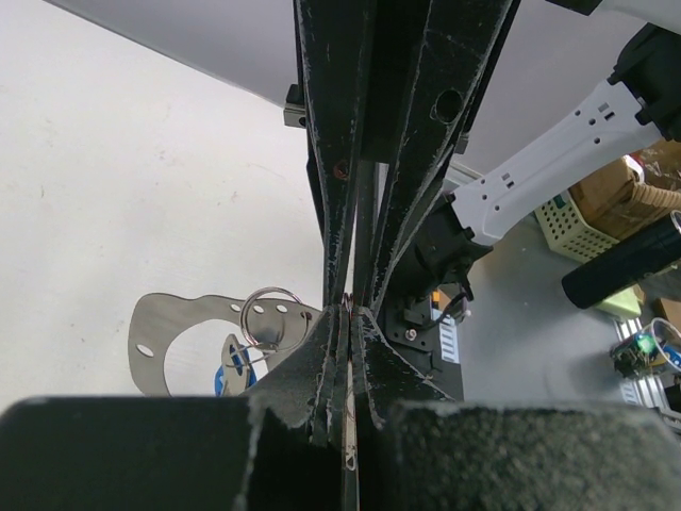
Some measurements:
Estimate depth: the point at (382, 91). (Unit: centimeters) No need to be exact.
15 centimeters
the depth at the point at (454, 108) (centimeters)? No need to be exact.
14 centimeters
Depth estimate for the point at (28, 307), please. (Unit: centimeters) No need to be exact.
40 centimeters
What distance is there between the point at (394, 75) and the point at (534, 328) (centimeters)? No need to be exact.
65 centimeters
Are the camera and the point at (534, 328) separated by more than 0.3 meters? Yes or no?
yes
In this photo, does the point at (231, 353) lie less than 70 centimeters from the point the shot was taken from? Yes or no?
yes
